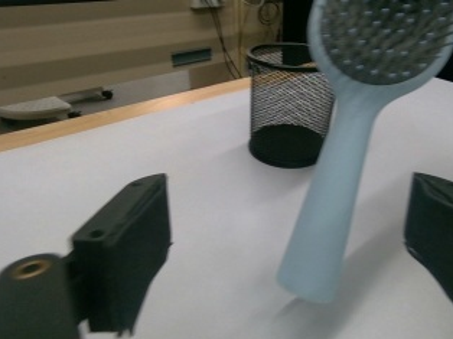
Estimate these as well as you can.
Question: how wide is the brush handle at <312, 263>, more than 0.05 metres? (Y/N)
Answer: N

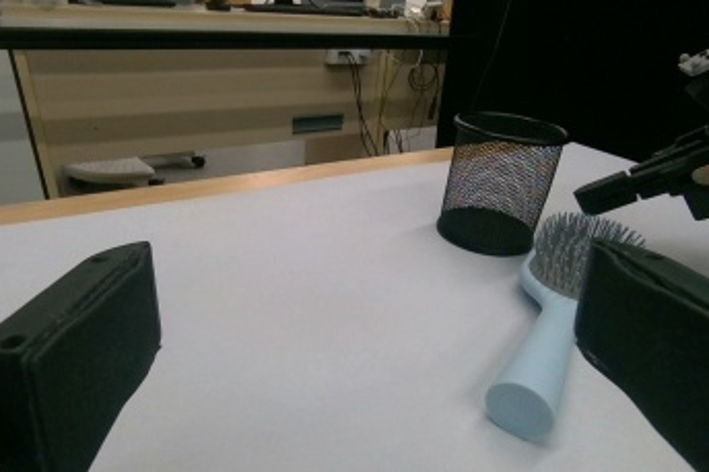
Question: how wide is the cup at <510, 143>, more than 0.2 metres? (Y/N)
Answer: N

